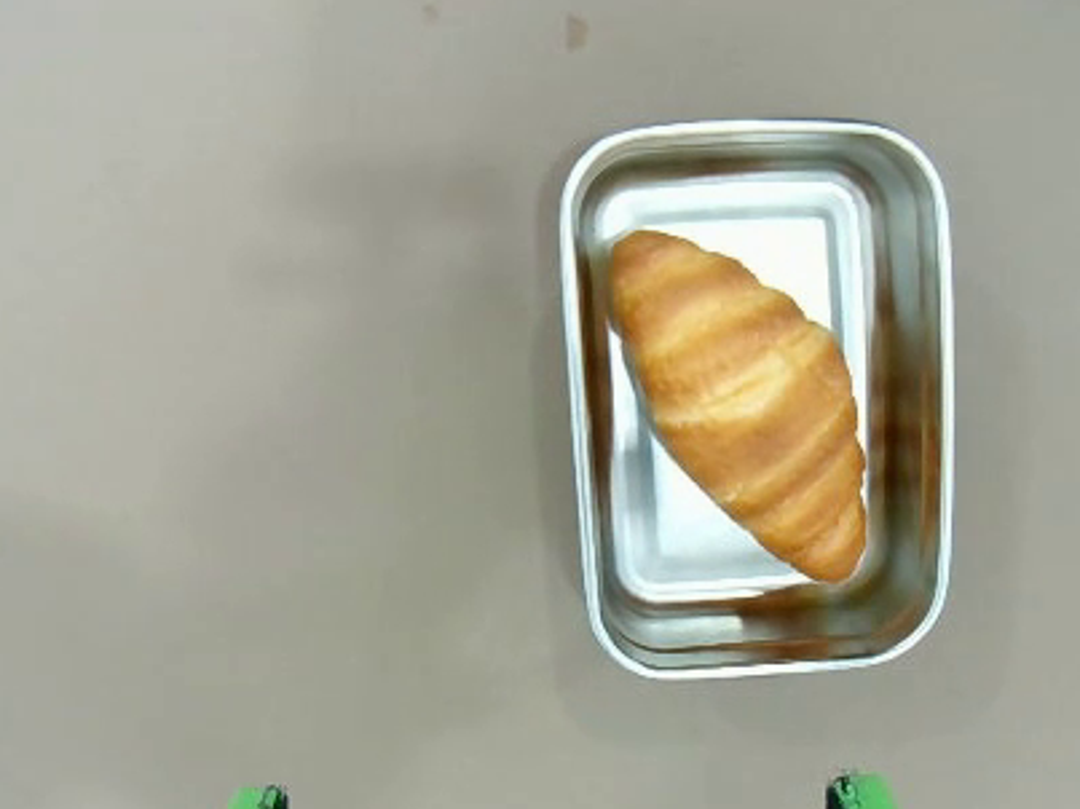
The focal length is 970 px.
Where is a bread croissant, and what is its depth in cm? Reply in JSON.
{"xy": [746, 384], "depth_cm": 30.8}
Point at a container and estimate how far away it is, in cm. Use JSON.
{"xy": [829, 210], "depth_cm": 33.5}
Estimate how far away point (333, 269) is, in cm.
35.2
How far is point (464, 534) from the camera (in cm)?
37.8
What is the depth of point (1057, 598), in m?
0.37
